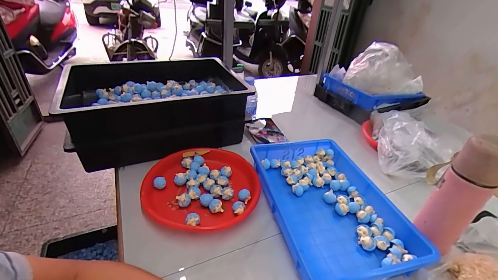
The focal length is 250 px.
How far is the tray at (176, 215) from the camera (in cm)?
57.2
